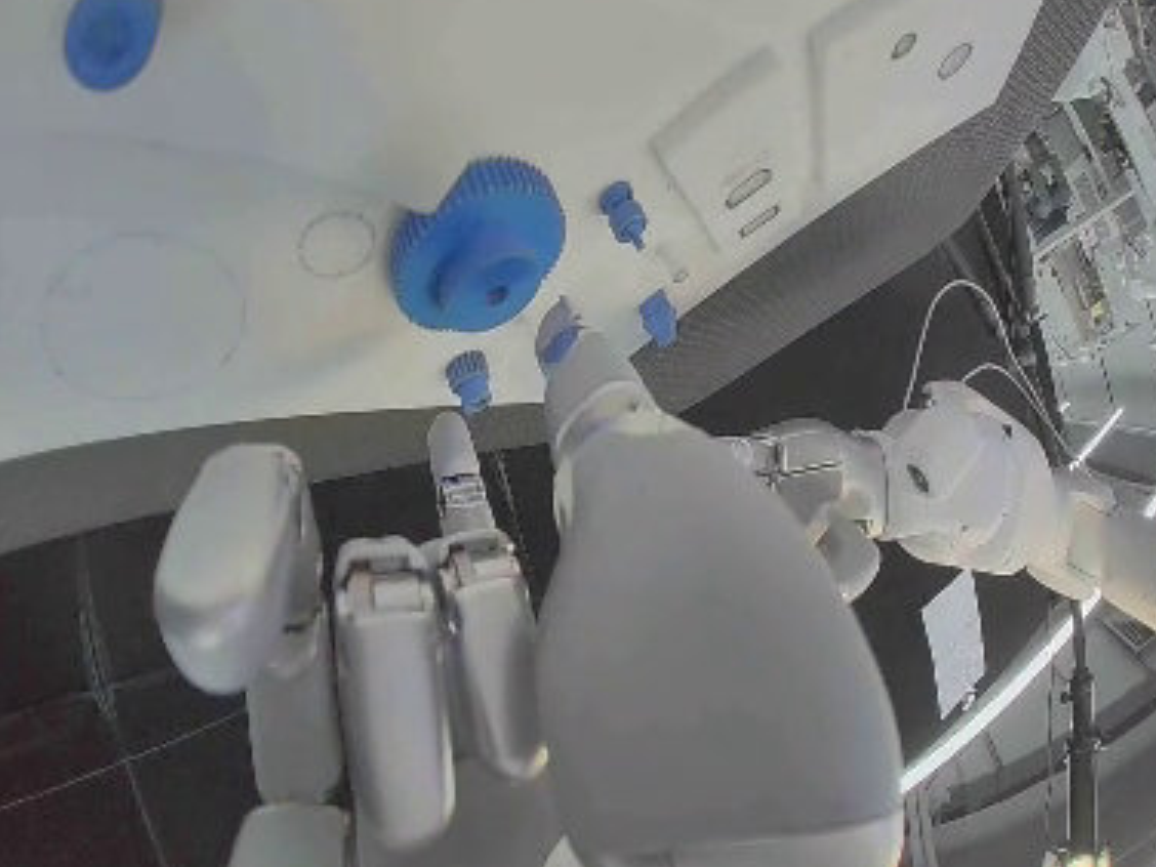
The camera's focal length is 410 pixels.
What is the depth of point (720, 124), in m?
0.12
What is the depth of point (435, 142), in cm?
8.6
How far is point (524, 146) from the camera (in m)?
0.11
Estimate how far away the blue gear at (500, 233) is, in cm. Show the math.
Real size ≈ 5.8 cm
Edge pixels: (403, 308), (554, 192)
Size in the image = √((554 − 403)² + (308 − 192)²) = 190 px
Depth = focal length × real size ÷ size in the image = 410 × 5.8 ÷ 190 = 12.5 cm
